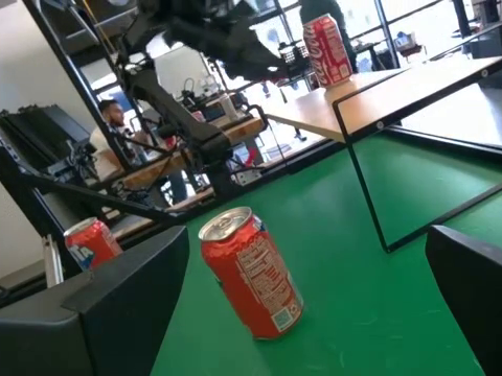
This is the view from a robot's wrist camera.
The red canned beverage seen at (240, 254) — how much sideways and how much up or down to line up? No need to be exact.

5 cm left; 10 cm down.

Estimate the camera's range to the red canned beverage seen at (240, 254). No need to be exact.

30 cm.

